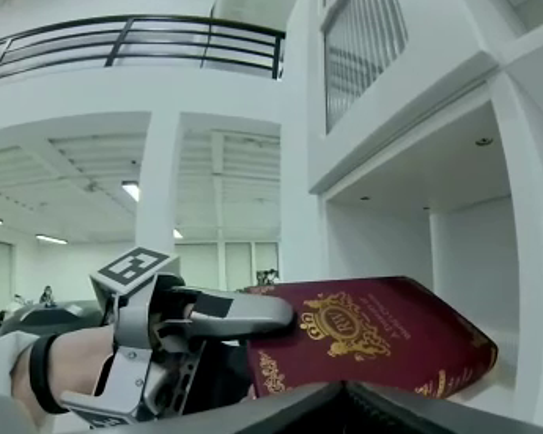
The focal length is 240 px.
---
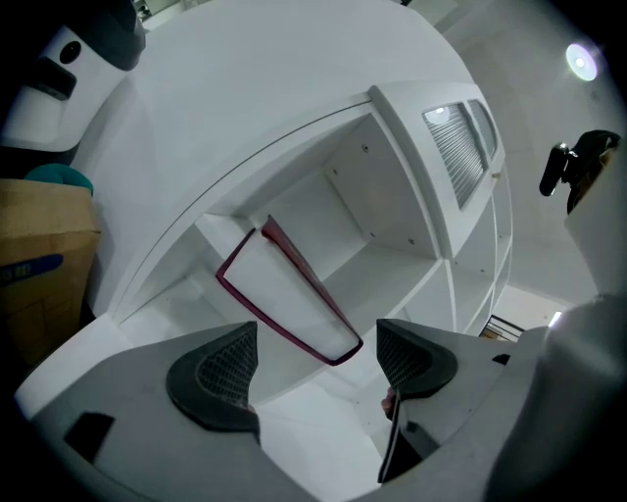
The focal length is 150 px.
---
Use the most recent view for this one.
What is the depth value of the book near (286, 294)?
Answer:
It's roughly 4.0 in from the lens.
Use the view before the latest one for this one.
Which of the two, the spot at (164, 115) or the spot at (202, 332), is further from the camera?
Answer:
The spot at (164, 115) sits farther back.
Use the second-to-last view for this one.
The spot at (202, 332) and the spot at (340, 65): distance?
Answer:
Looks like 14.3 in.
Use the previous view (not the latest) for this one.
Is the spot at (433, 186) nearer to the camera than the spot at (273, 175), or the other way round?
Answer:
It's the spot at (433, 186).
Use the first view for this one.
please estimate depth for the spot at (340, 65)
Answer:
Looks like 12.4 in.
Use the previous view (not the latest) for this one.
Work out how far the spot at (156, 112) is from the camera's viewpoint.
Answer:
Estimated at 69.8 in.
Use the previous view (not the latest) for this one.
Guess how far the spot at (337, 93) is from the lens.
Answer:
I'd estimate 12.4 in.
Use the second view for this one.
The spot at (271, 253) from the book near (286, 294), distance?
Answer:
About 1.3 in apart.
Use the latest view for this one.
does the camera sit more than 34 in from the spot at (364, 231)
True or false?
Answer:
False.
